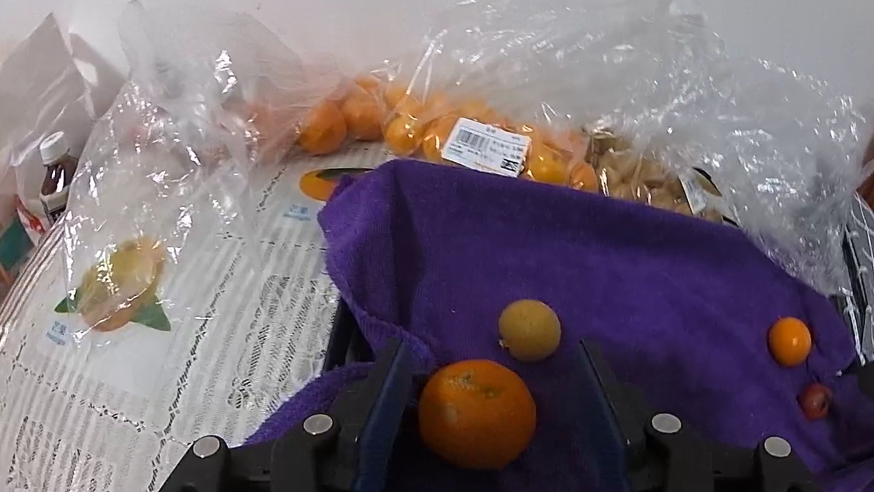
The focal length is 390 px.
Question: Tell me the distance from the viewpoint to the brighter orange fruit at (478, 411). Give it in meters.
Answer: roughly 0.121 m

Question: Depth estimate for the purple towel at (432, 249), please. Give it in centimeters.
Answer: roughly 21.0 cm

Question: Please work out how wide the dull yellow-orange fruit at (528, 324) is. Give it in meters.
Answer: roughly 0.027 m

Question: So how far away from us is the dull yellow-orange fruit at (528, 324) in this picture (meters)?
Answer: roughly 0.166 m

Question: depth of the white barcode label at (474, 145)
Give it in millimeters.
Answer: roughly 279 mm

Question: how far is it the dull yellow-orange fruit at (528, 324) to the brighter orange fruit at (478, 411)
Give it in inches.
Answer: roughly 2.1 in

